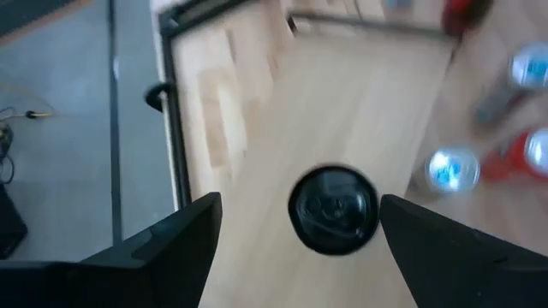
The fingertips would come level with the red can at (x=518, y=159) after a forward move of 185mm.
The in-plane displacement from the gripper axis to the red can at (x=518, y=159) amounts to 254mm right and 50mm down.
